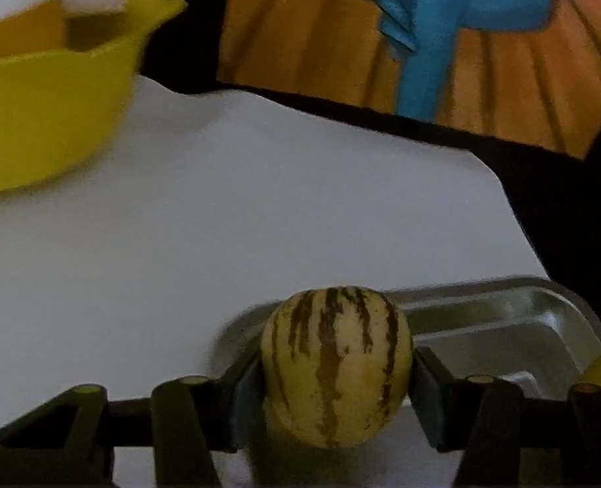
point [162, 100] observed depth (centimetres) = 37.0
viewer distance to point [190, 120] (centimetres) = 35.7
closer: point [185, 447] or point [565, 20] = point [185, 447]
